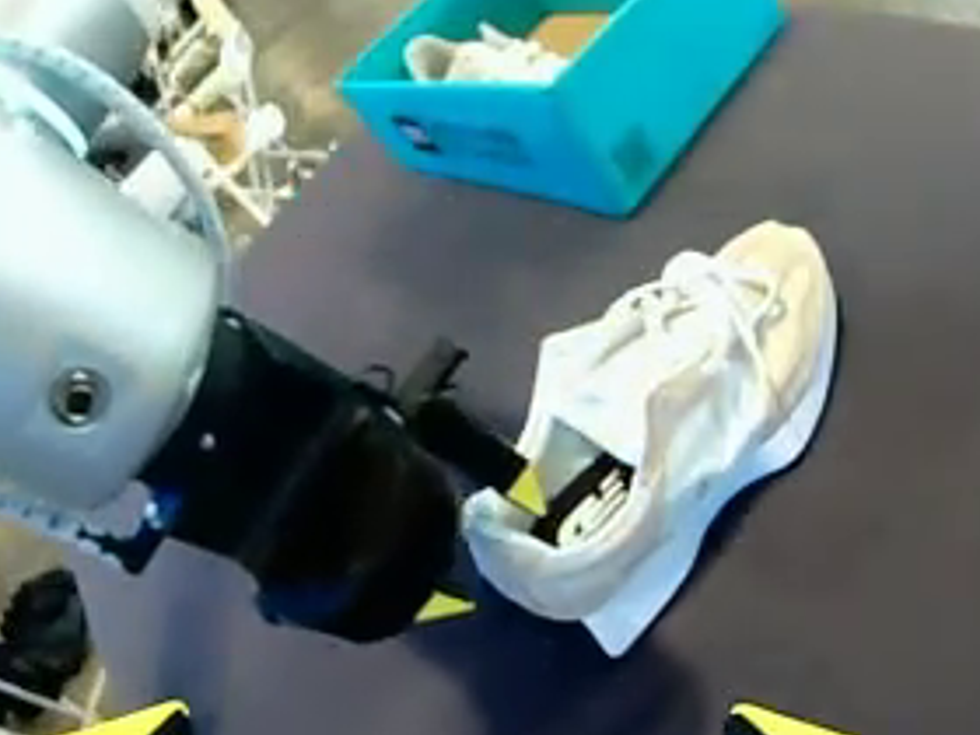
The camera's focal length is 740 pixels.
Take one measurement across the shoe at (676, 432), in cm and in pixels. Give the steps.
Real span ≈ 13.1 cm
Edge pixels: (565, 333), (740, 489)
Apparent span = √((740 − 565)² + (489 − 333)²) = 234 px
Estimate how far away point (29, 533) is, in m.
3.142
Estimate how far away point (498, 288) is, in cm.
62.5
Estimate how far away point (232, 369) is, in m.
0.218
